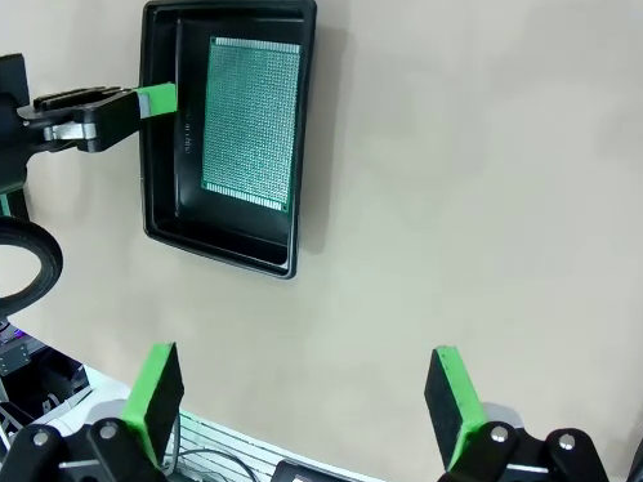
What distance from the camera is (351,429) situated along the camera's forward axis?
377mm

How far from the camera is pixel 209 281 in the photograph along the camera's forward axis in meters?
0.401

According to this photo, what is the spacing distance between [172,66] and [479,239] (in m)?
0.258

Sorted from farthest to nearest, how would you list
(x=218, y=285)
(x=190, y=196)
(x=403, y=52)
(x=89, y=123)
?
(x=218, y=285)
(x=190, y=196)
(x=403, y=52)
(x=89, y=123)

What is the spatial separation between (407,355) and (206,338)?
0.199m

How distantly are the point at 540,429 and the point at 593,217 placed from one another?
0.161 metres

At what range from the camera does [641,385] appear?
24.9 centimetres

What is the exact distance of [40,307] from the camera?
0.601 m

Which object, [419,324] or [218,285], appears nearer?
[419,324]

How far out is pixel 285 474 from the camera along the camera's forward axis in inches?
24.50

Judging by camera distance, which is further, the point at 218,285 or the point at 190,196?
the point at 218,285

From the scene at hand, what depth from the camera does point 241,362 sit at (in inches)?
16.32

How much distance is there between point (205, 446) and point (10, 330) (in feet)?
4.750

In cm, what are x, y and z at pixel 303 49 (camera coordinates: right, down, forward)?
(-1.0, -11.4, 26.0)

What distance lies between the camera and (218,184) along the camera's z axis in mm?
357

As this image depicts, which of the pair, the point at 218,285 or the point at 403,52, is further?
the point at 218,285

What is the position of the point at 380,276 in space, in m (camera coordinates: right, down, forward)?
(0.041, 0.025, 0.319)

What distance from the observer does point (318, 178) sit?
31.8cm

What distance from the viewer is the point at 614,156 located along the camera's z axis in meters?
0.224

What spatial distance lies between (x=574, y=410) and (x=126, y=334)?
45.9 centimetres

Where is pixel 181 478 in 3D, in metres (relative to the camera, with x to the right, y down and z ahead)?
(-0.262, 0.456, 0.773)

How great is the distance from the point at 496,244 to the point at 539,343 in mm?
75

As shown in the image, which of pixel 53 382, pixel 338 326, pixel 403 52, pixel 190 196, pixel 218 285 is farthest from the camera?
pixel 53 382
